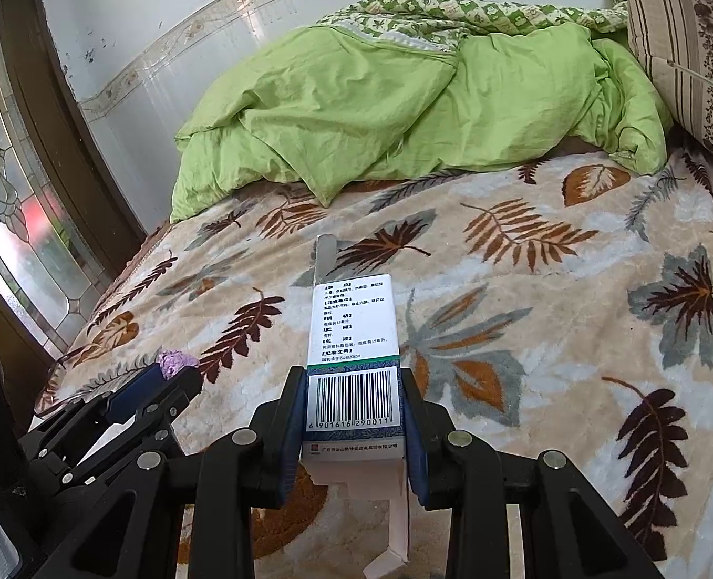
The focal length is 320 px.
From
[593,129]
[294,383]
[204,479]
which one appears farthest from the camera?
[593,129]

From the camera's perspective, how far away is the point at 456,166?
1.567 feet

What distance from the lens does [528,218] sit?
33.6cm

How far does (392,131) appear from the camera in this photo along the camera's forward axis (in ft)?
1.520

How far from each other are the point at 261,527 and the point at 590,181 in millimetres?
542

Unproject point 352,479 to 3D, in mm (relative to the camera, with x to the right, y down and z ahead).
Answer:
(-1, 68, 102)

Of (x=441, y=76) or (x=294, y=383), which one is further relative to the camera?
(x=441, y=76)

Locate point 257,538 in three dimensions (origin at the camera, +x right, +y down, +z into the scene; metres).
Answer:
(-0.062, 0.160, 0.154)

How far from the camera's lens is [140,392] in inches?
6.33

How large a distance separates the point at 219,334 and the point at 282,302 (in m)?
0.080

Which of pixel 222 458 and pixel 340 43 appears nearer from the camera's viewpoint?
pixel 222 458

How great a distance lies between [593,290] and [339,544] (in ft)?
0.904

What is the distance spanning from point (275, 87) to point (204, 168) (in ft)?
0.784

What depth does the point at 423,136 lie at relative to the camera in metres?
0.487

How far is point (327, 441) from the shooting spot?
0.096 meters

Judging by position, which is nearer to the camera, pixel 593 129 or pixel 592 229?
pixel 592 229

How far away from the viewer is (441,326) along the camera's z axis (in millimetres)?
261

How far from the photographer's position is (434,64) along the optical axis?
43.6 cm

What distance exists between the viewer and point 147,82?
28.09 inches

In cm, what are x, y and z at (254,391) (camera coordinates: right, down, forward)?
(-8.8, 8.9, 26.0)

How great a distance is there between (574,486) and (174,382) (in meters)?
0.187

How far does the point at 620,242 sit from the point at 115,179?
1.326m

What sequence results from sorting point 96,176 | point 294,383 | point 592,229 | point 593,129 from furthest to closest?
point 96,176 → point 593,129 → point 592,229 → point 294,383
